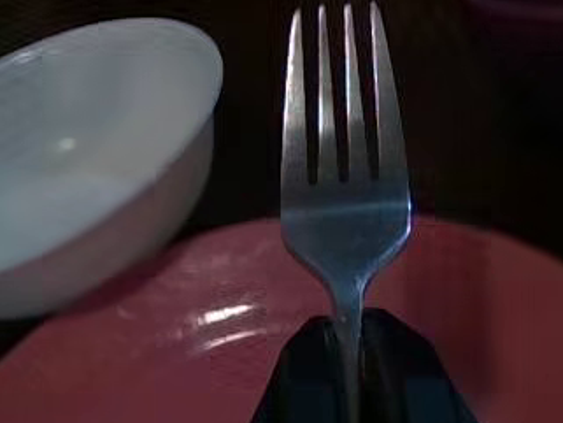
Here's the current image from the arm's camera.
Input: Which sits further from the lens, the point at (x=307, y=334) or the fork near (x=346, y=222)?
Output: the fork near (x=346, y=222)
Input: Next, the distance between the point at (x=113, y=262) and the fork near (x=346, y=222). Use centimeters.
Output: about 11 centimeters
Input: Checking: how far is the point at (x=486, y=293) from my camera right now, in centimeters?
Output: about 18 centimeters
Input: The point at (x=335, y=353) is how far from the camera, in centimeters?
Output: about 9 centimeters
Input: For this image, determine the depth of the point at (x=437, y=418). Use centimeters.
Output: about 8 centimeters
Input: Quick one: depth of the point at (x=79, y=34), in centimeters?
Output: about 30 centimeters
